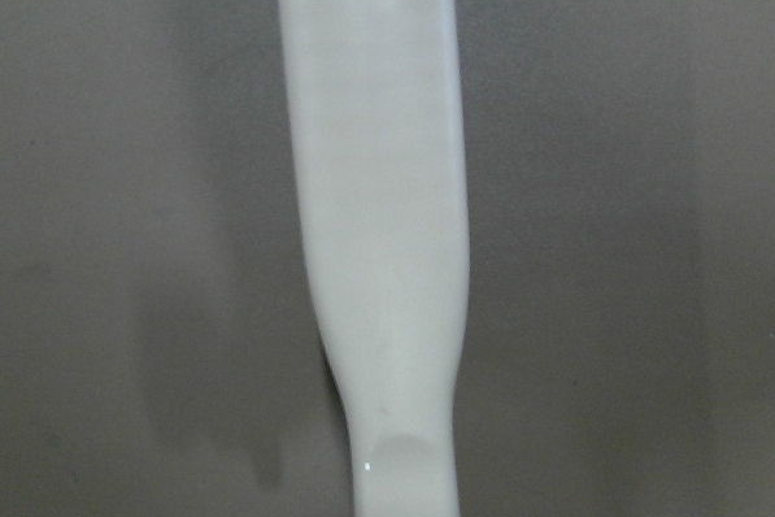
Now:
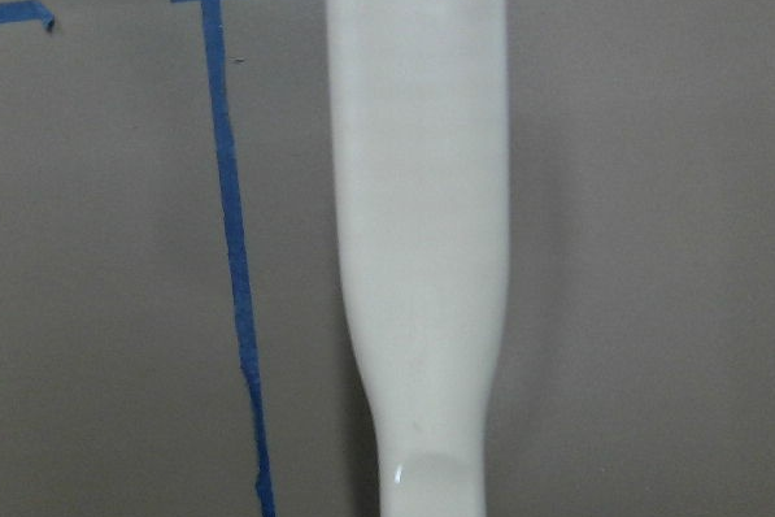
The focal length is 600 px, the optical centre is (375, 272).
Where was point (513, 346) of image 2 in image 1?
[239, 338]
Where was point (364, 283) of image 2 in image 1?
moved
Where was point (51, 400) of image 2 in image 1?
out of view
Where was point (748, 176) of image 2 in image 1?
[621, 84]
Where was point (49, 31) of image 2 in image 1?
out of view
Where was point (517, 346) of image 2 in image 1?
[245, 339]
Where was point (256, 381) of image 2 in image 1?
out of view
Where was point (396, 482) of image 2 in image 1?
moved
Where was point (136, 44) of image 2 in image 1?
out of view
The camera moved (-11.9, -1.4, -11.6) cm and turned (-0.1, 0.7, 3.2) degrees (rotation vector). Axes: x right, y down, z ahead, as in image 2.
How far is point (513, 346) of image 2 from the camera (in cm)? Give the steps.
Match in image 1: (239, 338)
Lens distortion: small
Without the rotation = (239, 338) rotated by (0.1, -0.7, -3.2) degrees = (235, 345)
Disparity in x = 235 - 513 = -278 px
Pixels from centre = 235 - 375 = -140 px
Depth = (focal length · move right - pixels from centre · move ahead) / disparity = (600 · (-11.9) - (-140) · (-11.6)) / (-278) = (-7140 - 1624) / (-278) = -8764 / (-278) = 31.5 cm
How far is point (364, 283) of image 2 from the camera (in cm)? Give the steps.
Match in image 1: it moved, so can't triangulate
Depth by eye ≈ 14.0 cm
